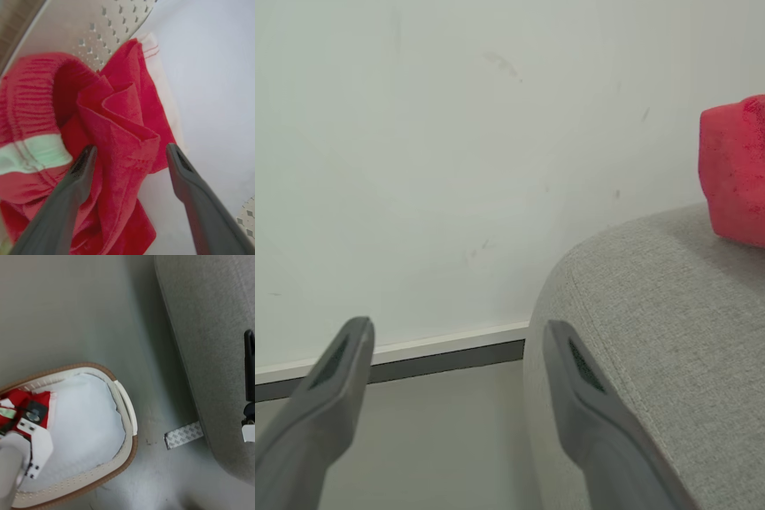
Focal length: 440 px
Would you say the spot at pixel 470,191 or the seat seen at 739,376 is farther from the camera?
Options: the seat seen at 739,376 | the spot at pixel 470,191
the spot at pixel 470,191
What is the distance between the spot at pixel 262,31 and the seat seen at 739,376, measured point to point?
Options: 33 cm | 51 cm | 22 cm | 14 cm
51 cm
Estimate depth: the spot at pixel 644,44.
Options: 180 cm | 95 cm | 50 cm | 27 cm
50 cm
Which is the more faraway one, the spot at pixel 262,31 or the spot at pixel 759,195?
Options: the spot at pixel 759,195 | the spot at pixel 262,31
the spot at pixel 262,31
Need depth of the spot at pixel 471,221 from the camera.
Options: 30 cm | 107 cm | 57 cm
57 cm
